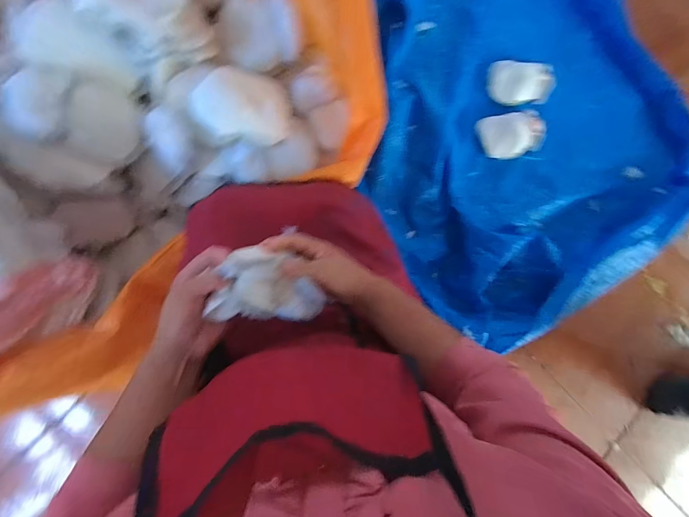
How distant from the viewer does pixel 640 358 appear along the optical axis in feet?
3.879

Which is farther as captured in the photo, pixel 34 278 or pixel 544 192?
pixel 544 192

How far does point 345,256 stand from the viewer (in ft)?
1.339

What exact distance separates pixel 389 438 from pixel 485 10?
1.204 meters

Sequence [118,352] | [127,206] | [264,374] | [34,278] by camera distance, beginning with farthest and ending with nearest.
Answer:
1. [127,206]
2. [118,352]
3. [34,278]
4. [264,374]

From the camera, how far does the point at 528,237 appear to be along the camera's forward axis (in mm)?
865

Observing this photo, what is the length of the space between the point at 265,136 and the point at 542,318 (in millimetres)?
847

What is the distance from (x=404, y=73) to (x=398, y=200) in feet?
1.174

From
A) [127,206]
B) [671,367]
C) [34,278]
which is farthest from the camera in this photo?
[671,367]

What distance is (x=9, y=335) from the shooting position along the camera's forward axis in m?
0.474

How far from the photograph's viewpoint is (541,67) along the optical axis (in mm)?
899

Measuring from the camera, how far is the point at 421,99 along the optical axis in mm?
890

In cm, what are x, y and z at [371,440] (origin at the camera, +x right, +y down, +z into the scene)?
(2.0, 13.2, 22.7)

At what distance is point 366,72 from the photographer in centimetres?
57.4

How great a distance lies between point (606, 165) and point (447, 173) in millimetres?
490

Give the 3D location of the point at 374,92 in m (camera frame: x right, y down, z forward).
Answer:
(0.056, -0.308, 0.580)

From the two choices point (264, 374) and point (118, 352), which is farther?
point (118, 352)

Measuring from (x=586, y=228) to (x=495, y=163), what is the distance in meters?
0.342

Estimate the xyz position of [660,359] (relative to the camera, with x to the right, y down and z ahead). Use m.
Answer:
(1.153, 0.370, 1.140)

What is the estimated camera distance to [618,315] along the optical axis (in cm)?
121.2

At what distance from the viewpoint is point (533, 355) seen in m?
0.953

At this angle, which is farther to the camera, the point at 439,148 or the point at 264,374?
the point at 439,148

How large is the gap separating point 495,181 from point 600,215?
332 millimetres
